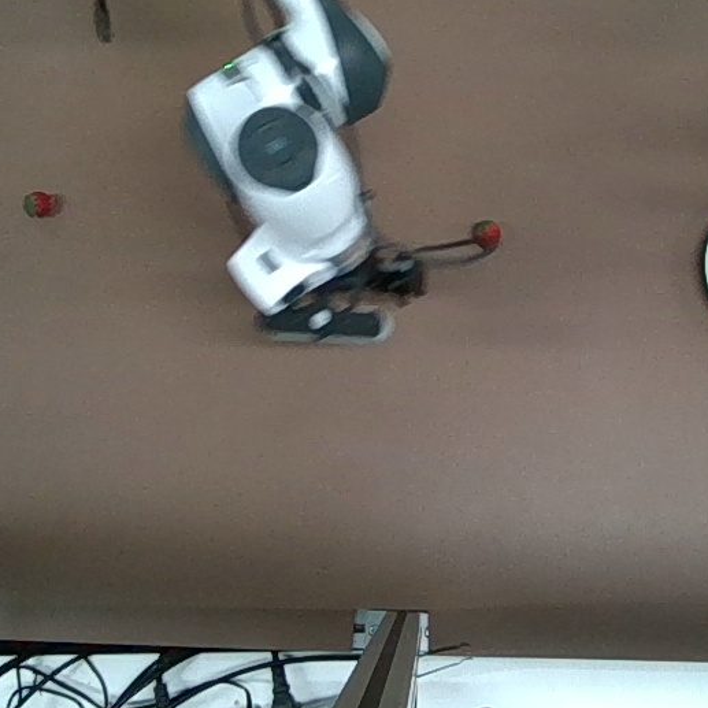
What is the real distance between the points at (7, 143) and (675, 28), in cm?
88.9
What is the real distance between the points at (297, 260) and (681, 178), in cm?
57.8
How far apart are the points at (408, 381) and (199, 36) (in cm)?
54.0
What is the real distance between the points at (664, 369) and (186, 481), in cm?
56.5
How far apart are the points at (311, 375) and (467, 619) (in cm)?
31.8
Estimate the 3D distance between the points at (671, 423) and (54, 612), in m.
0.72
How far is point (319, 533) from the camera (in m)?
0.99
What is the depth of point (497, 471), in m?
1.01
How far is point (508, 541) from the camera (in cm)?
99.1
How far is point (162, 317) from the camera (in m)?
1.07
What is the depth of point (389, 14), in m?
1.21
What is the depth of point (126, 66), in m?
1.18
